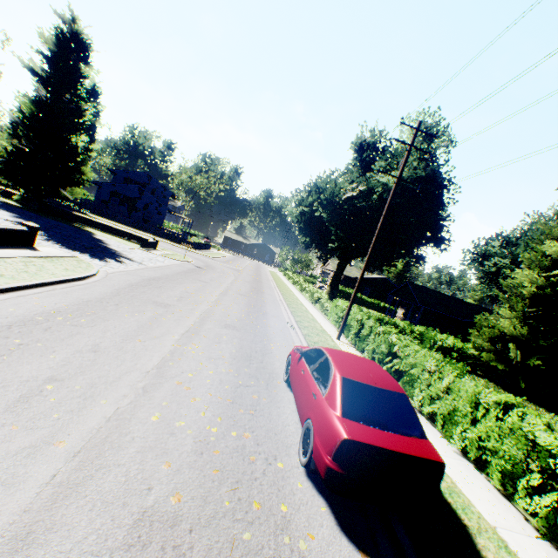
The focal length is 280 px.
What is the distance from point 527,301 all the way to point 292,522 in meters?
21.9

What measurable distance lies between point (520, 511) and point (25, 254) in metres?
15.9

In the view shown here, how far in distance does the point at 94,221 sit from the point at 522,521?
101 feet

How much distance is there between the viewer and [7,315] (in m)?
6.03

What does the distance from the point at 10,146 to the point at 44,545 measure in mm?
29760

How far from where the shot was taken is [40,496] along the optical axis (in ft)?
9.36

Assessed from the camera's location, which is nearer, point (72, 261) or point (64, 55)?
point (72, 261)

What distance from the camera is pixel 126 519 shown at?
2.93 meters

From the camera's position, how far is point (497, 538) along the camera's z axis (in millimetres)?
4430

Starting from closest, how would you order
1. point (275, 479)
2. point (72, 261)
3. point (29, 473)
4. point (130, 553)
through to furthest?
1. point (130, 553)
2. point (29, 473)
3. point (275, 479)
4. point (72, 261)

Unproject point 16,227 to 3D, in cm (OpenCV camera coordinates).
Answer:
(-1024, -199, 1087)

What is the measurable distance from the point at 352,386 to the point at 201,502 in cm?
274

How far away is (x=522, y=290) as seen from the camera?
59.1ft

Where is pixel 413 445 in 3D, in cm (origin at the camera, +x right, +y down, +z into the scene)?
(196, 243, 407)

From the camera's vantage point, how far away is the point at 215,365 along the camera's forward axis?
23.3 ft

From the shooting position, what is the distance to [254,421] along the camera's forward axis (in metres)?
5.38

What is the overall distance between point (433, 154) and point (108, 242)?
3241 cm

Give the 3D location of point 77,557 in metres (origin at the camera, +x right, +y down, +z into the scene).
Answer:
(-1.80, 2.48, 2.48)

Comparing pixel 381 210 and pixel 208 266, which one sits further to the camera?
pixel 381 210

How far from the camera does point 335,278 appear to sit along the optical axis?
40.6 meters

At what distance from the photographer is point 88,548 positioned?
2.57 m

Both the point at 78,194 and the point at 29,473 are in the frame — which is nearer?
the point at 29,473

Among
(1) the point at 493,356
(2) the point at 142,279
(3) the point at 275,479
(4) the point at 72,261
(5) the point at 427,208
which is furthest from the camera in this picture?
(5) the point at 427,208
